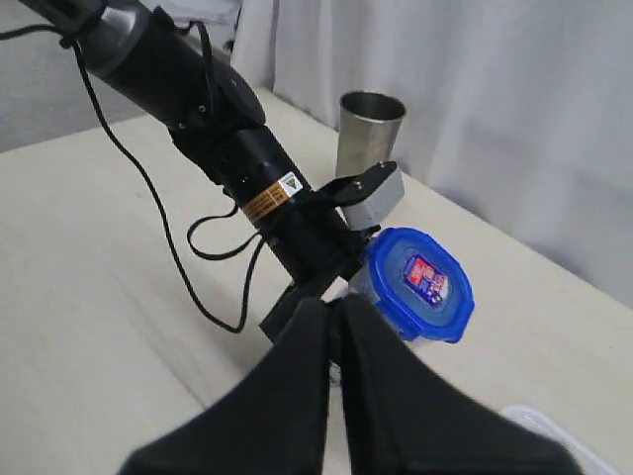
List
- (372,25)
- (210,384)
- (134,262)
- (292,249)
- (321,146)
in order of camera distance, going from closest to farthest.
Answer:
1. (292,249)
2. (210,384)
3. (134,262)
4. (372,25)
5. (321,146)

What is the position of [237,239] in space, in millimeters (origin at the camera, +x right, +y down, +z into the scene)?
(-101, 28, 633)

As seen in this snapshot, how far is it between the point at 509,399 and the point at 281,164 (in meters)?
0.346

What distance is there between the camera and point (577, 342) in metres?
0.572

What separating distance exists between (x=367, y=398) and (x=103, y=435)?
42.1 centimetres

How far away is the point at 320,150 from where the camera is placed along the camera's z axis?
839 millimetres

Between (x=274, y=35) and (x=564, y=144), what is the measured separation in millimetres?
547

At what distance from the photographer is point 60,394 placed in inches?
17.31

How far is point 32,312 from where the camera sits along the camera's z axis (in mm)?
505

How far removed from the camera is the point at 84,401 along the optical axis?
438 mm

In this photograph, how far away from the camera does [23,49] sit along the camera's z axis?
2.708 meters

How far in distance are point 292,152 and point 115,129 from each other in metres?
0.292

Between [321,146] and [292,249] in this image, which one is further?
[321,146]

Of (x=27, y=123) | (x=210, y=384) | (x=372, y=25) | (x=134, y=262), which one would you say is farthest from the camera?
(x=27, y=123)

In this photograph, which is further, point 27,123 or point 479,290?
point 27,123

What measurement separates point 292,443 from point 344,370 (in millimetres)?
54

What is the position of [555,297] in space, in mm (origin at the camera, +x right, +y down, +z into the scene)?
(307, 101, 630)

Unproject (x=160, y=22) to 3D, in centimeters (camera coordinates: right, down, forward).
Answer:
(-9.8, -12.4, 31.2)

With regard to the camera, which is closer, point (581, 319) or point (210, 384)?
point (210, 384)

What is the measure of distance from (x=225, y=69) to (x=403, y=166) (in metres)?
0.521

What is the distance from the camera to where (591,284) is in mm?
666

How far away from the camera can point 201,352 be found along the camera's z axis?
1.618ft

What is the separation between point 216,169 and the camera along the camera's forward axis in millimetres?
361
